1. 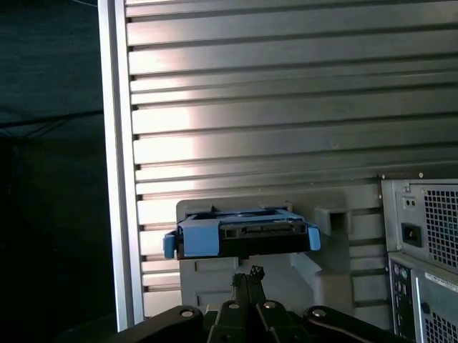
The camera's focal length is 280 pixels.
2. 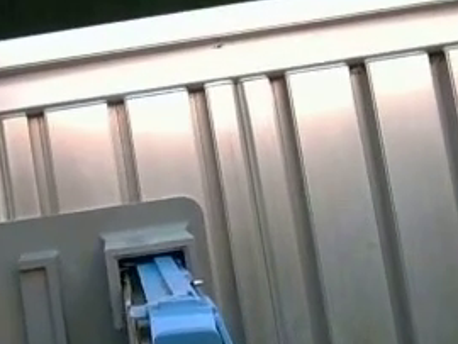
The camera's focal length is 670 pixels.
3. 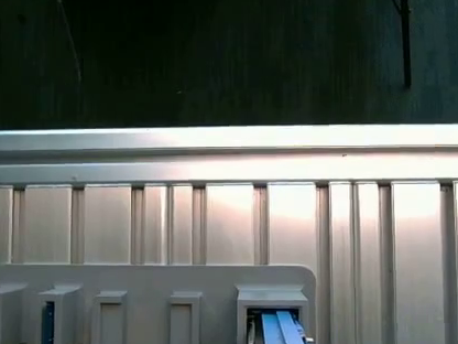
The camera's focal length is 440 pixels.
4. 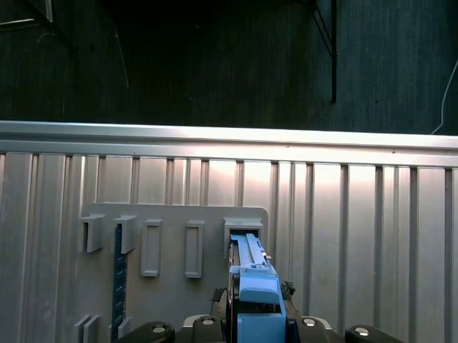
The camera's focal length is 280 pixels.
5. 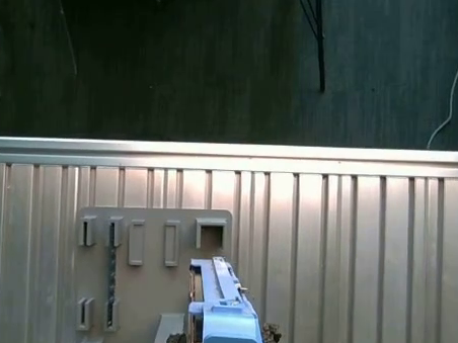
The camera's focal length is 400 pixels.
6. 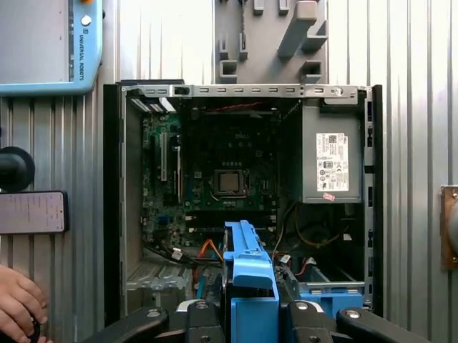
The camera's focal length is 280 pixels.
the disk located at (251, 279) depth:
12.6 cm.
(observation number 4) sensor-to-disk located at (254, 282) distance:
13.9 cm.
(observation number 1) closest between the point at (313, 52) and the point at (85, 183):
The point at (313, 52).
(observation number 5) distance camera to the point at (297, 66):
139.4 cm.
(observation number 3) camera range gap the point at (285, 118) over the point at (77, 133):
80.7 cm.
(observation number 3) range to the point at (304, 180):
27.9 cm.
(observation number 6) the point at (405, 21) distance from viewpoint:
54.0 cm.
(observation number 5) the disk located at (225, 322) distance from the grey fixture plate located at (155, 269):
41.6 cm.
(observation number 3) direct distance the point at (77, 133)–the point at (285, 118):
84.8 cm.
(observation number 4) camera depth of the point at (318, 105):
112.5 cm.
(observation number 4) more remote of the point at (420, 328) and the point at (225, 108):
The point at (225, 108).
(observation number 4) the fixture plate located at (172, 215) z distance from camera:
30.7 cm.
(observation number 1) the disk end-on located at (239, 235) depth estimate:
21.3 cm.
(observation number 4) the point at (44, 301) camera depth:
31.6 cm.
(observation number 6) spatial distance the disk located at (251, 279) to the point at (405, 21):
63.0 cm.
